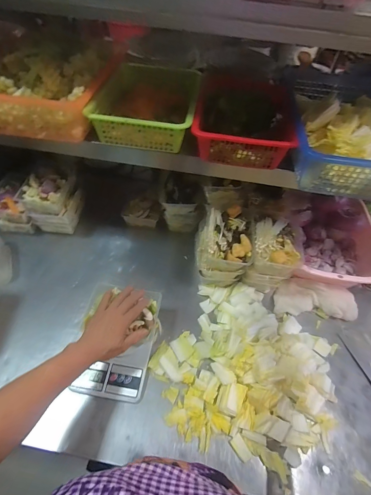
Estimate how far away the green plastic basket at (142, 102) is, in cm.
58.4
